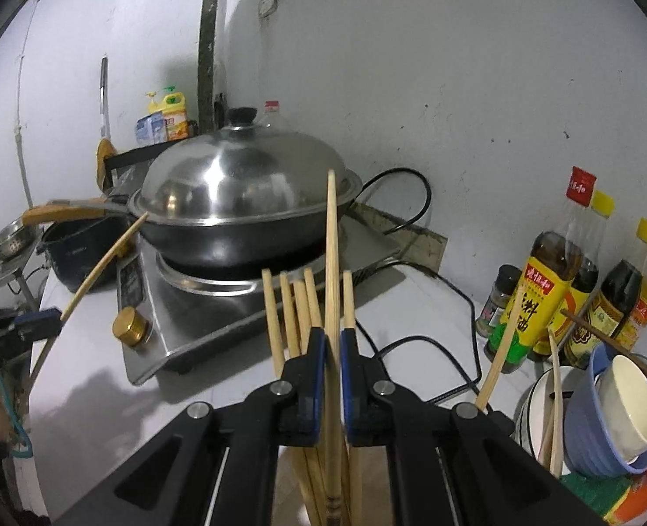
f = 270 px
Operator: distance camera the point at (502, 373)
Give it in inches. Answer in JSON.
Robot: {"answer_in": 10.8}
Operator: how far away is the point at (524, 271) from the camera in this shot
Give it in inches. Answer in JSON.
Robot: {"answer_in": 9.3}
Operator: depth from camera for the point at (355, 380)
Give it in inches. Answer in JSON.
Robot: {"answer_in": 3.4}
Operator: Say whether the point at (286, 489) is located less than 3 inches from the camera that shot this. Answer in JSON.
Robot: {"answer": false}
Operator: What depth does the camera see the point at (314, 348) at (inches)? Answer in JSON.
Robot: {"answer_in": 4.0}
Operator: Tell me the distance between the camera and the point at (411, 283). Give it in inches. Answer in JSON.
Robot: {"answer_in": 17.4}
